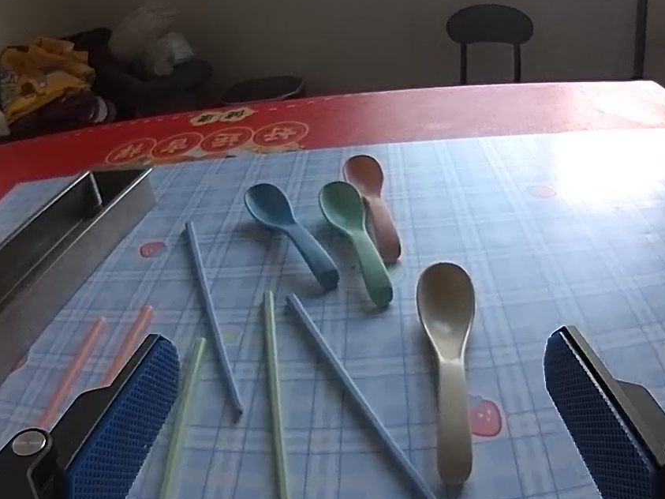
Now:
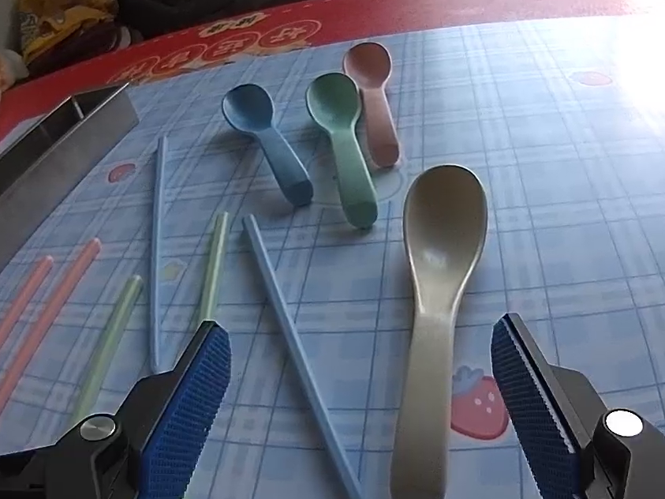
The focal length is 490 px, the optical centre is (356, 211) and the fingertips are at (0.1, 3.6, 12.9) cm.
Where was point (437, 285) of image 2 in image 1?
[447, 343]
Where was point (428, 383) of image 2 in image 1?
[454, 404]
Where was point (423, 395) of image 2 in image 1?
[452, 412]
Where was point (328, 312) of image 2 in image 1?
[368, 364]
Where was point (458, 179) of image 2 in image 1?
[453, 272]
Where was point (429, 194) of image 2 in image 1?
[432, 283]
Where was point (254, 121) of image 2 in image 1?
[275, 216]
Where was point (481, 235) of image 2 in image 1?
[472, 310]
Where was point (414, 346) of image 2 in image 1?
[441, 382]
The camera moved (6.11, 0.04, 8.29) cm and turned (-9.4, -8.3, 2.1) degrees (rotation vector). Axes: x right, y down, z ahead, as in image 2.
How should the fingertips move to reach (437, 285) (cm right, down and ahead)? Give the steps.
Same point in image 1: (447, 343)
Lens distortion: small
With the camera's turn undone = (447, 343) rotated by (9.4, 8.3, -2.1) degrees = (523, 258)
Disparity in x = 523 − 437 = 86 px
Pixels from centre = 523 − 356 = 167 px
Depth = (focal length × move right − pixels from centre × move ahead) / disparity = (490 × 6.11 − 167 × 8.29) / 86 = (2993.9 − 1384.43) / 86 = 1609.47 / 86 = 18.7 cm
Right of the camera = (x − centre x) × depth / focal length = (437 − 356) × 18.7 / 490 = 3.1 cm
Down from the camera = (y − centre y) × depth / focal length = (285 − 211) × 18.7 / 490 = 2.8 cm
Offset = (right, down, depth) − fingertips = (3.1, 2.8, 18.7) − (0.1, 3.6, 12.9) = (3.0, -0.8, 5.8) cm
Between the fingers? no
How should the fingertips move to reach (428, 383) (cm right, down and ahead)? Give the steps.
Same point in image 1: (454, 404)
Lens distortion: too large to triangulate
Estimated depth ≈ 14.1 cm
Right of the camera ≈ 2.2 cm
Down from the camera ≈ 5.2 cm
Offset = (right, down, depth) − fingertips = (2.2, 5.2, 14.1) − (0.1, 3.6, 12.9) = (2.1, 1.6, 1.2) cm
Between the fingers? no
